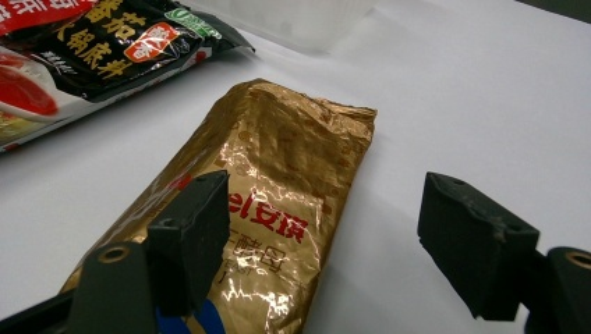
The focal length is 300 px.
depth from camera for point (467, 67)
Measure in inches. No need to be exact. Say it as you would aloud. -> ten inches
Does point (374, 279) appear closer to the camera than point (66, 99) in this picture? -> yes
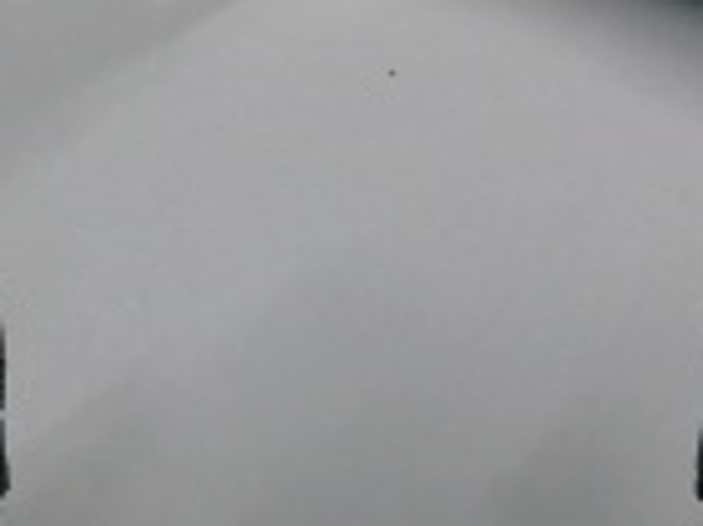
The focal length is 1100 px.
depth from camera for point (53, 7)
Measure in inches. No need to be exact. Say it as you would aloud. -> nine inches
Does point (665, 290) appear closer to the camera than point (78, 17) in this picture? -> yes
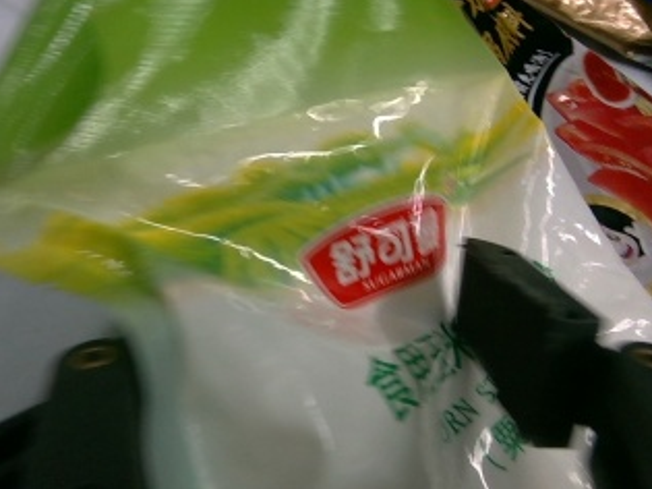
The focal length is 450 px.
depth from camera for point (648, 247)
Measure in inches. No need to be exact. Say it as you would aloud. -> six inches
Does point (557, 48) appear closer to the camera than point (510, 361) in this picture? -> no
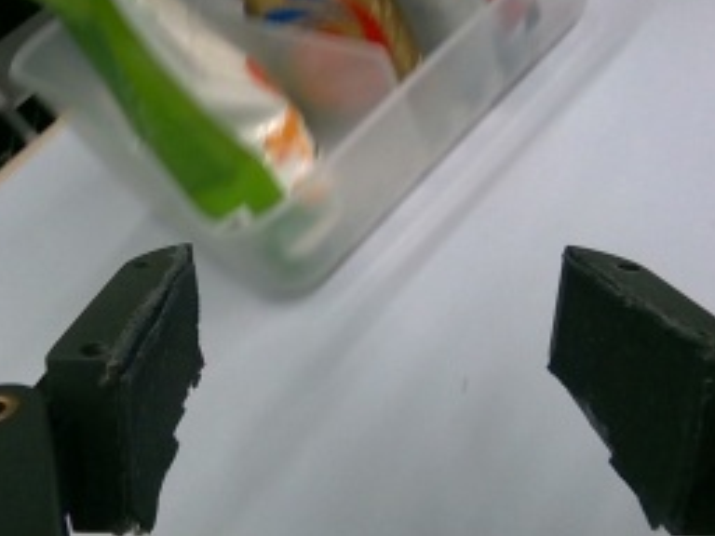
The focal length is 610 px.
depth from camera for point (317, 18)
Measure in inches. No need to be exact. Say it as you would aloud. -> ten inches
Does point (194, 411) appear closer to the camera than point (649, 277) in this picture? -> no
